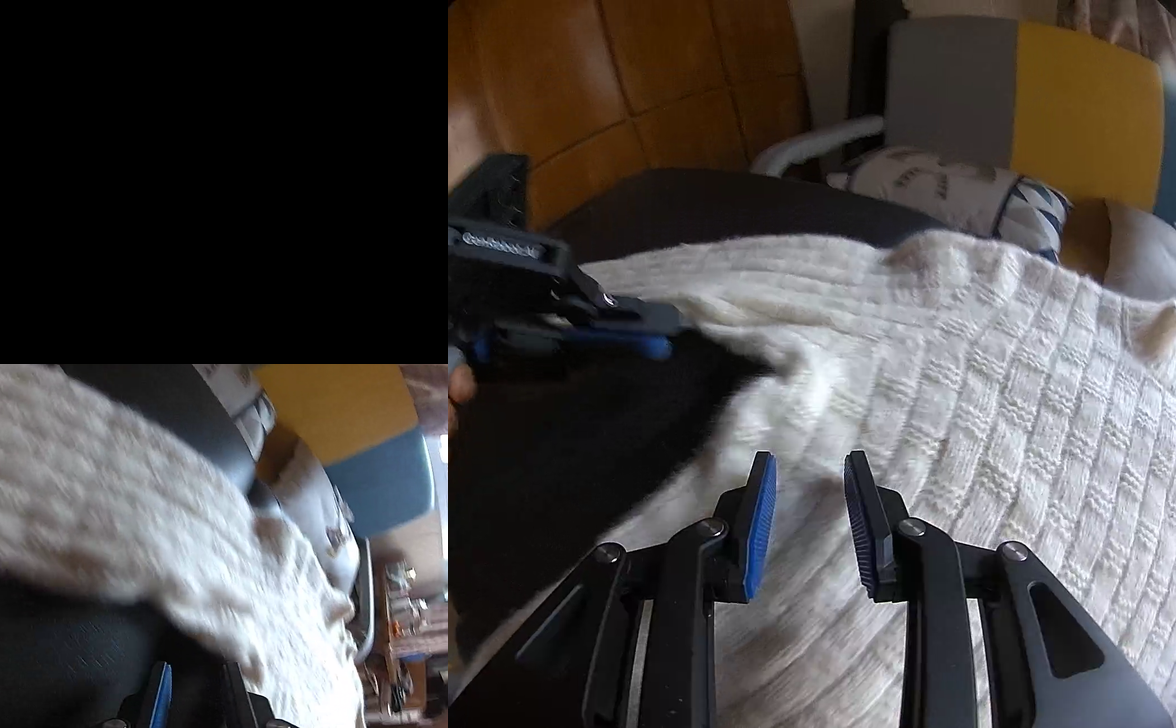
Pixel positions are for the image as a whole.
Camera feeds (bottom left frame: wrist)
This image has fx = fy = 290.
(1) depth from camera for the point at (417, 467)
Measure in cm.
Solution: 85.6 cm.
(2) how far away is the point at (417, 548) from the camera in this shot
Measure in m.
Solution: 1.335 m.
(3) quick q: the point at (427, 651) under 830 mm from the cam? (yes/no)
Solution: No.
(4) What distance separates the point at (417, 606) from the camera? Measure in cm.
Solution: 135.6 cm.
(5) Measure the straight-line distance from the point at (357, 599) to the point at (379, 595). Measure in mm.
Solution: 462 mm.
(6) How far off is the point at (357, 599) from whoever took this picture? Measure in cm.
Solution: 94.8 cm.
